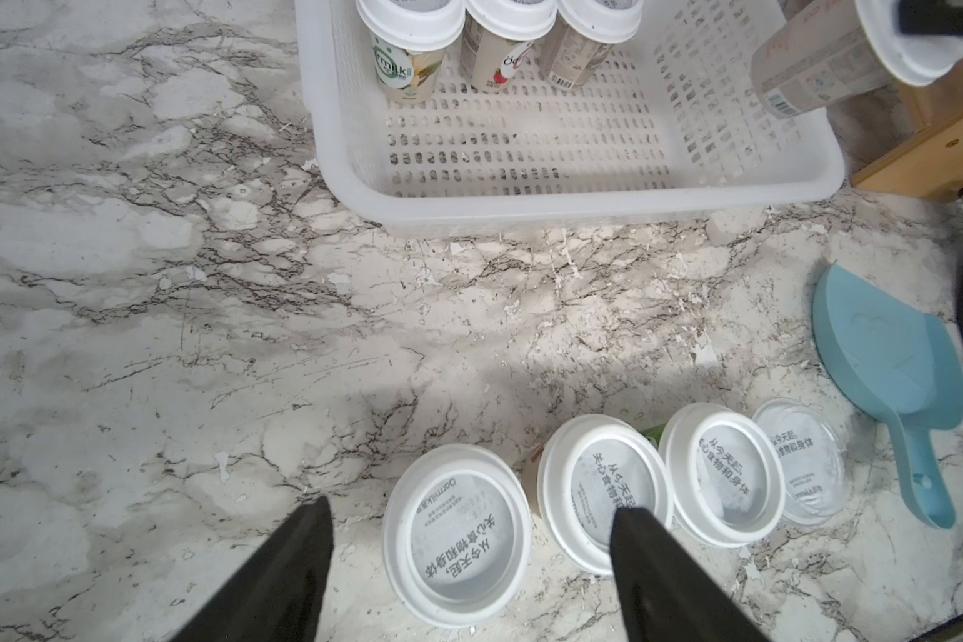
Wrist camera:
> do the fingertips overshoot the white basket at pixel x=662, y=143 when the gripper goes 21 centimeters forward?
no
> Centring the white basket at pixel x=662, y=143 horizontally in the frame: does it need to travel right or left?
left
